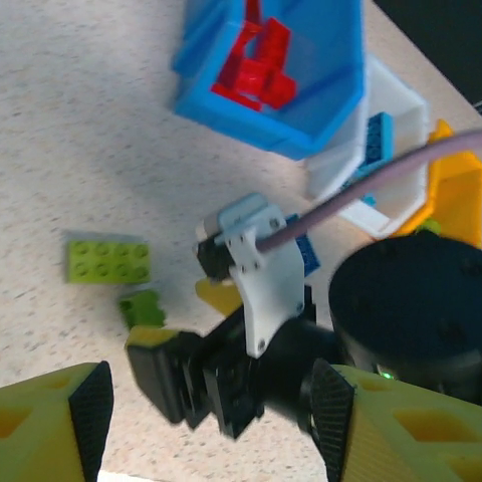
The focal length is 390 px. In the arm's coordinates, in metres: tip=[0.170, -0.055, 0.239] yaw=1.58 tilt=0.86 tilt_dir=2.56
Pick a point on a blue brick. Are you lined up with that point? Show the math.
Blue brick: at (311, 263)
Spot straight below the gripper: (42, 341)
Error right in the image ≈ 0.257 m
Error up in the image ≈ 0.077 m
Image right, in the arm's axes = (cos(yaw), sin(yaw)) = (cos(1.58), sin(1.58)) = (-0.009, 1.000)
Image up, in the arm's axes = (-sin(yaw), cos(yaw)) = (-1.000, -0.009)
Move = error right · image right + error up · image up = 0.257 · (-0.009, 1.000) + 0.077 · (-1.000, -0.009) = (-0.079, 0.256) m
Goal = tip + move = (0.170, -0.055) + (-0.079, 0.256) = (0.091, 0.201) m
Distance to move = √((-0.079)² + 0.256²) = 0.268 m
Lined up (within 0.02 m)? 0.268 ≥ 0.02, so no
